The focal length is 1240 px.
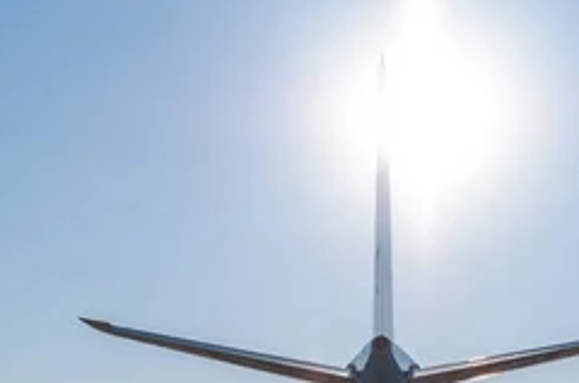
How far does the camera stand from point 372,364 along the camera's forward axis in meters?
30.6

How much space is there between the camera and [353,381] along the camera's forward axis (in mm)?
33996

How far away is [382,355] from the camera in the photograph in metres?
30.8

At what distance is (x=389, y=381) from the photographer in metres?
30.4

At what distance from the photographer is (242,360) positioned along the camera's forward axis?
30255 millimetres

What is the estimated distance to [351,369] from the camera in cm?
3638
